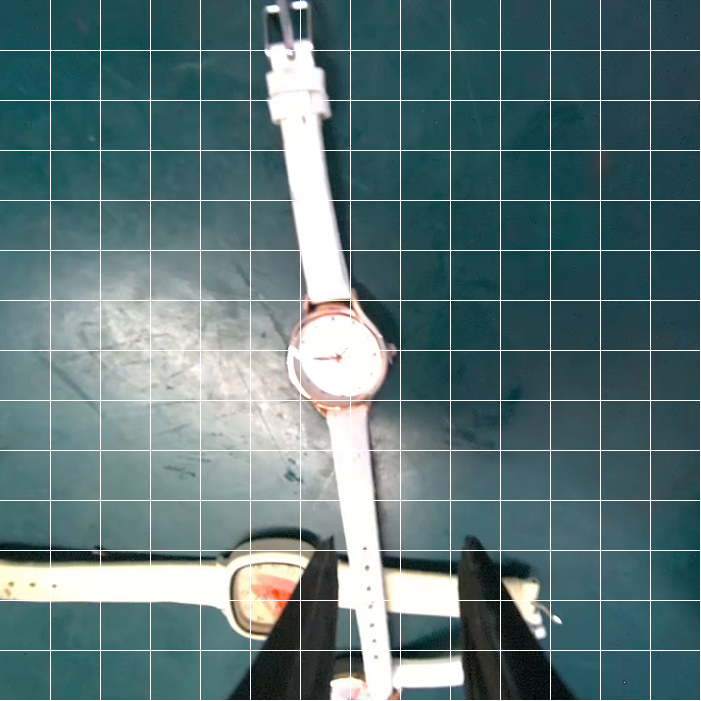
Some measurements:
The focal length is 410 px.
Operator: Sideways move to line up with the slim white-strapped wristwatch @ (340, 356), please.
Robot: Left: 1.6 centimetres.
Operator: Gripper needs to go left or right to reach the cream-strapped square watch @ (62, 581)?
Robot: Left.
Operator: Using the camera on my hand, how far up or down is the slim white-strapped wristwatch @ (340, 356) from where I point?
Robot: Up: 3.0 centimetres.
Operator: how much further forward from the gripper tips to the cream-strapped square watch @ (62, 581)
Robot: 2.8 centimetres.
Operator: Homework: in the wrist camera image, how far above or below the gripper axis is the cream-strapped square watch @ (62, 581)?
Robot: Down: 4.5 centimetres.
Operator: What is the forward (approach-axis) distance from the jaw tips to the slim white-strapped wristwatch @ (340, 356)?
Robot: 4.4 centimetres.
